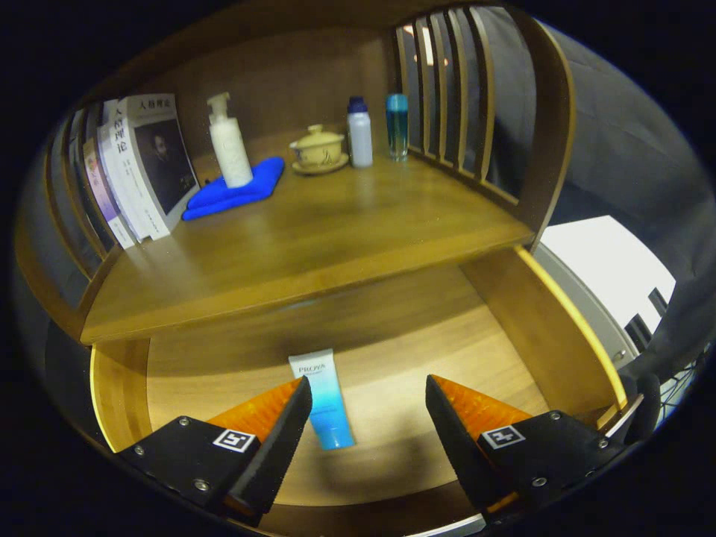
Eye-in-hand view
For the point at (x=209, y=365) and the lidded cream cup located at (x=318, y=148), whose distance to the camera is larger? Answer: the lidded cream cup located at (x=318, y=148)
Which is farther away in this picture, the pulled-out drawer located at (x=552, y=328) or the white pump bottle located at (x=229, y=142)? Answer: the white pump bottle
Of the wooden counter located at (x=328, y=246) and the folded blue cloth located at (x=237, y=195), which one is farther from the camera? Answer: the folded blue cloth
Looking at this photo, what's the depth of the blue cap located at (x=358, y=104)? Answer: approximately 27 centimeters
